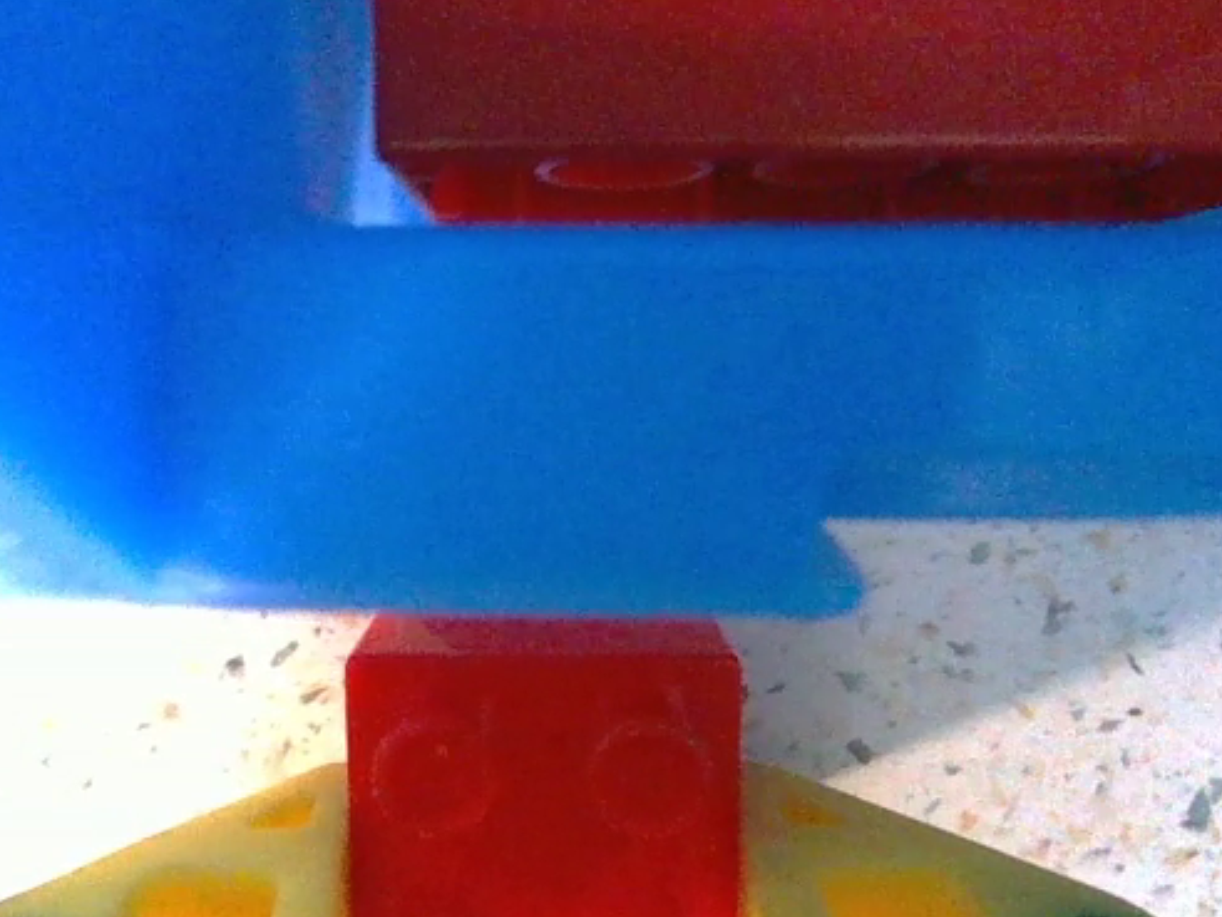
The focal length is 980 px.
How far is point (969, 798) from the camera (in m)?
0.097
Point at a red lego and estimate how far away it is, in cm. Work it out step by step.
Pixel: (542, 766)
Endpoints: (352, 820), (739, 825)
Size in the image = sqrt((739 - 352)**2 + (825 - 820)**2) = 387 px
True size ~ 3.0 cm
Distance = focal length * true size / size in the image = 980 * 3.0 / 387 = 7.6 cm
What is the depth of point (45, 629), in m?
0.097
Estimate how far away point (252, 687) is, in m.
0.097
